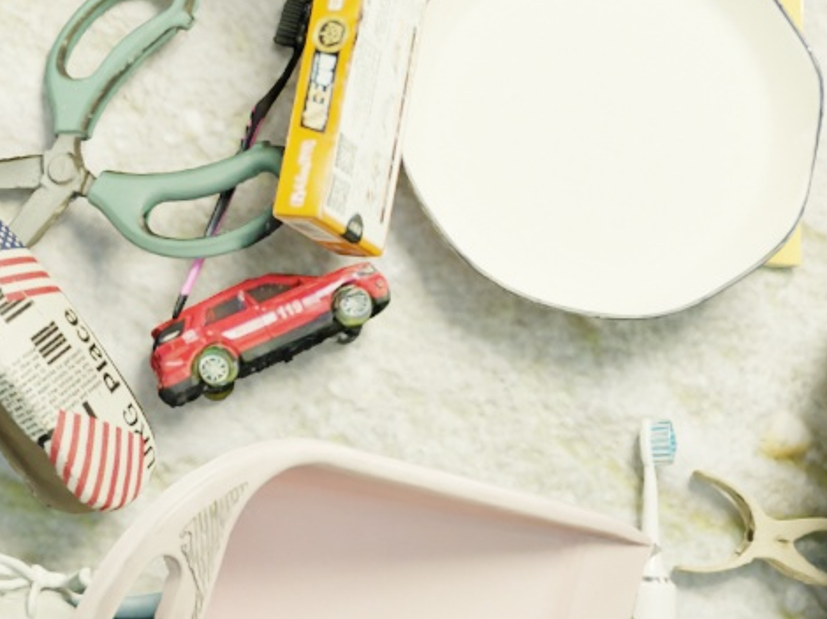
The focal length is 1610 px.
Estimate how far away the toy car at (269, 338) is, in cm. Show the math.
Opposite edges: (153, 373), (382, 274)
True span: about 11.8 cm
Apparent span = sqrt((382 - 153)^2 + (373 - 274)^2) = 249 px
Distance from the camera = focal length * true span / apparent span = 1610 * 11.8 / 249 = 76.3 cm
